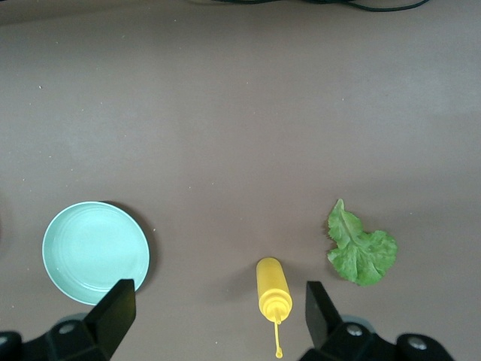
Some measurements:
<question>If the green lettuce leaf slid straight away from the gripper, which way would it move across this image, left or right?
a. right
b. left</question>
<answer>a</answer>
<question>Starting your eye at the yellow squeeze bottle @ (x=273, y=291) in the image and moving it to the green lettuce leaf, does your gaze move left or right?
a. right
b. left</question>
<answer>a</answer>
